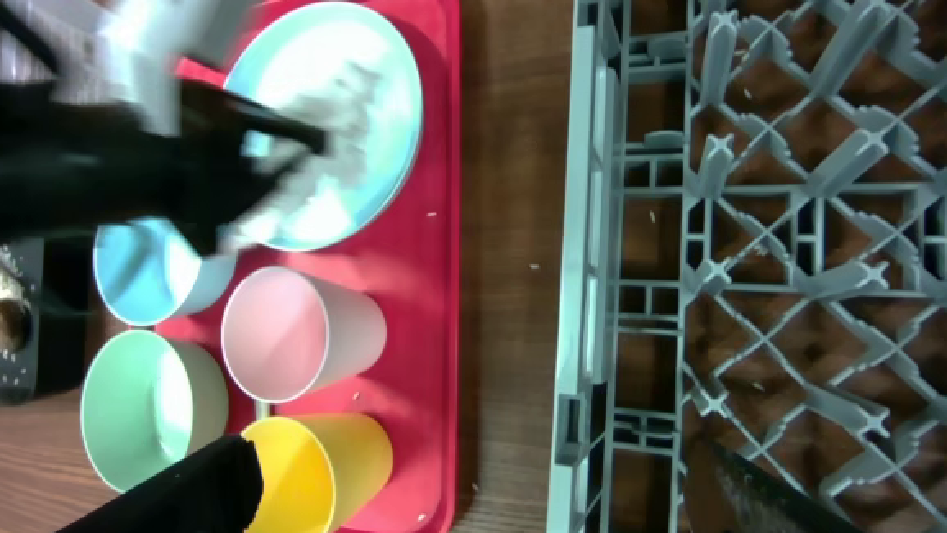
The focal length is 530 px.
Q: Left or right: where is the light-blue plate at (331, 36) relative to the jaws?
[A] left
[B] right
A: A
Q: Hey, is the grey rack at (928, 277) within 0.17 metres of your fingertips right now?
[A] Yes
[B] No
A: B
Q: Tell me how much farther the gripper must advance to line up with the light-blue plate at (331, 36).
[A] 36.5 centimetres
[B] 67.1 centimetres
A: A
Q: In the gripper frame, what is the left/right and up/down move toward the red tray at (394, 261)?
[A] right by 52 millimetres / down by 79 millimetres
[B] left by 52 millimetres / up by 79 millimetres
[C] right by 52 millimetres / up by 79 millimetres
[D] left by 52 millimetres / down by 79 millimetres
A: D
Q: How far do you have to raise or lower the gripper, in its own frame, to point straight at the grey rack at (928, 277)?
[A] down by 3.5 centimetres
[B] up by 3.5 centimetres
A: A
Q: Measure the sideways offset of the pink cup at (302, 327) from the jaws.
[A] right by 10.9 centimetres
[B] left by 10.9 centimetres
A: B
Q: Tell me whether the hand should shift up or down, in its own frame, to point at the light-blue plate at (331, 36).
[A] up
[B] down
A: A
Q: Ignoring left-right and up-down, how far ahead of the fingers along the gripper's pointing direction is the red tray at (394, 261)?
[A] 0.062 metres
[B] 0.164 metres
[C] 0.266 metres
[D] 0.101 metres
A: C
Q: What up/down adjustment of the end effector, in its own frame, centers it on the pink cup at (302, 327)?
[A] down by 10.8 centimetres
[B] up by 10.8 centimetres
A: A
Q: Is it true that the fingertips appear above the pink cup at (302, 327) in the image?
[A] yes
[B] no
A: B
